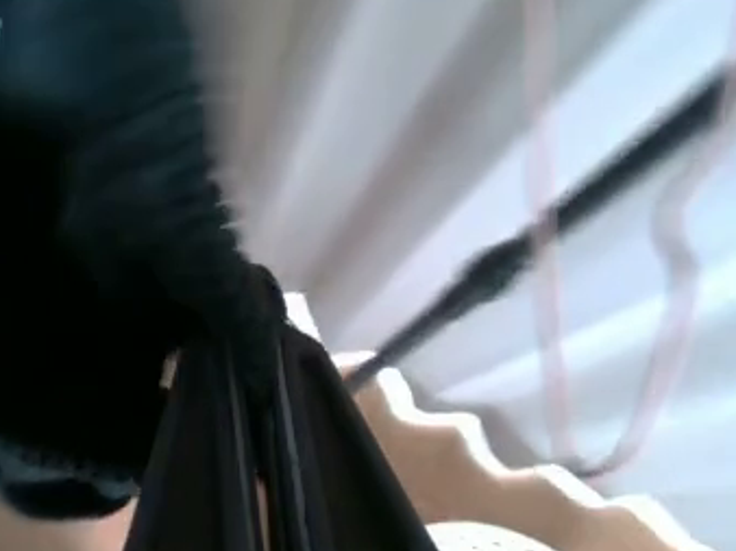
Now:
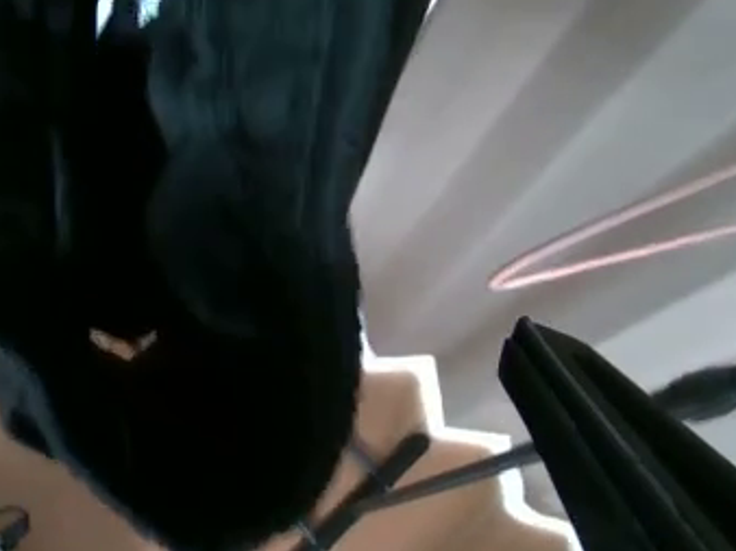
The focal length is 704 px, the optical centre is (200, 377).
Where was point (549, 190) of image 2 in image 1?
[341, 110]
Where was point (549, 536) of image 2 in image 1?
[446, 422]
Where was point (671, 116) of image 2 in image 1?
[419, 18]
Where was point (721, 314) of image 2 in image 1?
[516, 187]
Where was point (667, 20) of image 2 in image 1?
out of view
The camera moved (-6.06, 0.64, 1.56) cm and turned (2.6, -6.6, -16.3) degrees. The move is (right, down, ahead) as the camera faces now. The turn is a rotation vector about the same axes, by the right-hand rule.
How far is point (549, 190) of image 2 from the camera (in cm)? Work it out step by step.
Same point in image 1: (341, 110)
Lens distortion: small
With the camera's turn undone = (341, 110) rotated by (-2.6, 6.6, 16.3) degrees = (491, 199)
Parallax in x = 491 - 549 = -58 px
Pixels from centre = 491 - 200 = 291 px
Depth = (focal length × move right - pixels from centre × move ahead) / parallax = (704 × (-6.06) - 291 × 1.56) / (-58) = (-4266.24 - 453.96) / (-58) = -4720.2 / (-58) = 81.4 cm
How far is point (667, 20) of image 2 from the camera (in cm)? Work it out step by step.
Same point in image 1: out of view, so can't triangulate
Estimated depth ≈ 58.8 cm
